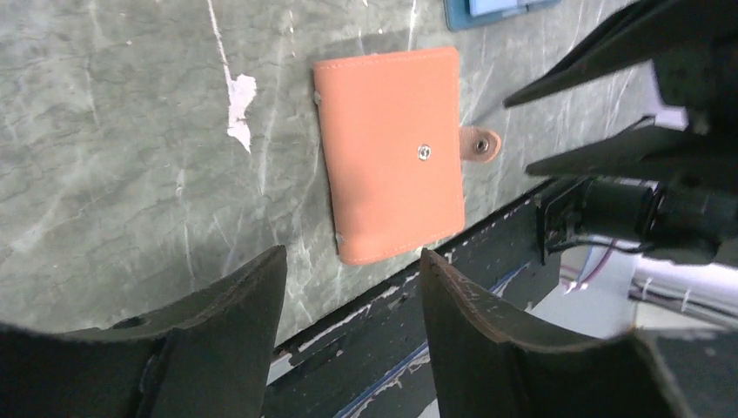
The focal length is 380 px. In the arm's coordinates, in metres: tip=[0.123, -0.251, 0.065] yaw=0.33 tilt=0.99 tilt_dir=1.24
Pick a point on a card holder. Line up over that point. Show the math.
Card holder: pixel (398, 144)
Spot straight below the gripper: (281, 232)
Offset right in the picture ≈ 0.053 m
Offset up in the picture ≈ 0.044 m
Picture right, in the arm's axes = (cos(yaw), sin(yaw)) = (cos(0.33), sin(0.33)) = (0.946, 0.324)
Picture up, in the arm's axes = (-sin(yaw), cos(yaw)) = (-0.324, 0.946)
Move = offset right × picture right + offset up × picture up = 0.053 × (0.946, 0.324) + 0.044 × (-0.324, 0.946) = (0.036, 0.059) m
New position = tip + move = (0.123, -0.251) + (0.036, 0.059) = (0.159, -0.192) m
Length of the move = √(0.036² + 0.059²) = 0.069 m
Lined up before moving (within 0.02 m)? 0.069 ≥ 0.02, so no
